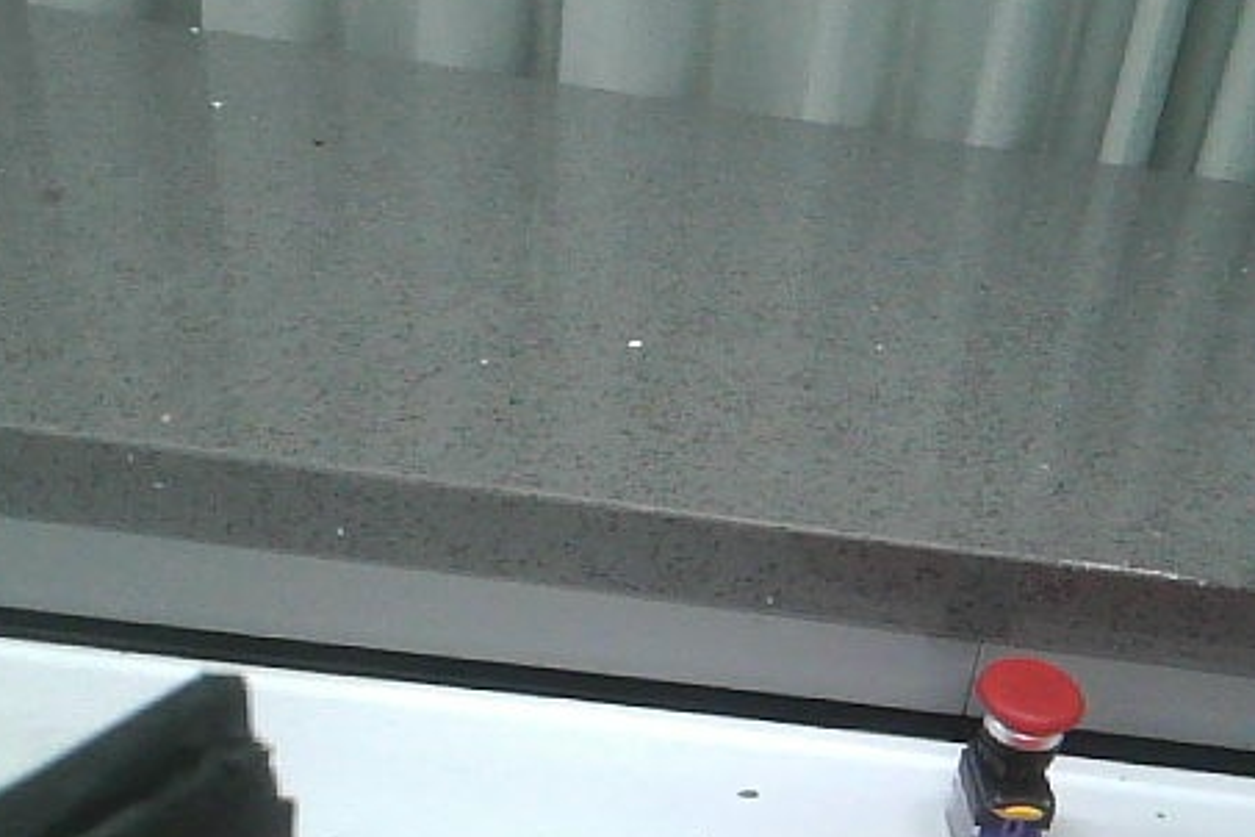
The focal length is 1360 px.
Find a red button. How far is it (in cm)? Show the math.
Pixel: (1034, 697)
Endpoints: (977, 679), (1083, 714)
Size in pixels = √((1083 − 977)² + (714 − 679)²) = 112 px
Real size ≈ 3.9 cm
Depth = focal length × real size / size in pixels = 1360 × 3.9 / 112 = 47.4 cm
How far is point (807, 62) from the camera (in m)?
1.102
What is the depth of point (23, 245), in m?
0.659
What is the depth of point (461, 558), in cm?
53.7
